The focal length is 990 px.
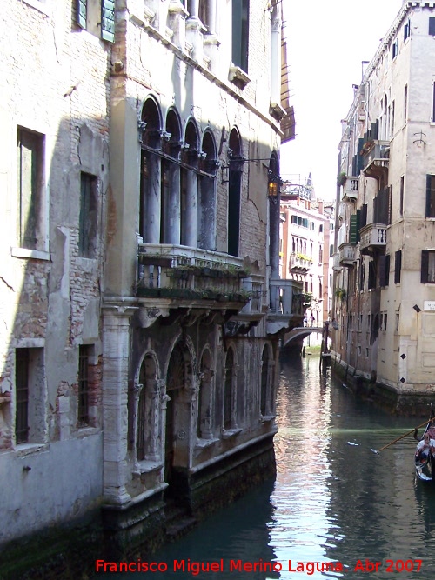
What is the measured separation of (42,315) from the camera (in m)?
10.3

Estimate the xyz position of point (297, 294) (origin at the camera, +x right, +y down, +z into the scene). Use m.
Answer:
(1.53, 0.08, 18.91)

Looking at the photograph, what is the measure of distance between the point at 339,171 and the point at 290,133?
38913 mm

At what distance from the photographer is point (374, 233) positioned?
33.4m

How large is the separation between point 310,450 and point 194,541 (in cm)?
983

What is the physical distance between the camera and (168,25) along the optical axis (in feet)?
45.0

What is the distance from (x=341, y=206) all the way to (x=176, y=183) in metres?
40.5

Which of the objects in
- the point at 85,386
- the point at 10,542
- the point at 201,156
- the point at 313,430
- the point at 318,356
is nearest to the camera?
the point at 10,542

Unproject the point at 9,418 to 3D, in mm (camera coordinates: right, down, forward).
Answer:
(-2014, 1245, 9594)

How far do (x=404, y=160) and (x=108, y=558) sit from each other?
21441 mm

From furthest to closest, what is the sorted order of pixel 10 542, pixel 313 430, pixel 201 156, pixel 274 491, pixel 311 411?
pixel 311 411
pixel 313 430
pixel 274 491
pixel 201 156
pixel 10 542

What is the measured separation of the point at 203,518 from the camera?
1454 centimetres

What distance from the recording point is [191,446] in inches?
561

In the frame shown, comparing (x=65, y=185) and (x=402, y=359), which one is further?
(x=402, y=359)

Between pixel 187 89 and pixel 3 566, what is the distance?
7.40 m

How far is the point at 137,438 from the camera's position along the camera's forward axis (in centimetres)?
1270

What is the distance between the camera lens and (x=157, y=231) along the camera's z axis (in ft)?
43.1

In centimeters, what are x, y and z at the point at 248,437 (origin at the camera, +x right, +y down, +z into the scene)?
(54, 260, 1745)

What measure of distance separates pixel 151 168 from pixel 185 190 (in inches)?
61.1

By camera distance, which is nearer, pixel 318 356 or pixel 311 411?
pixel 311 411

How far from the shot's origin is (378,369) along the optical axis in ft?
115

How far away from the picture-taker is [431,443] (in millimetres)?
19156
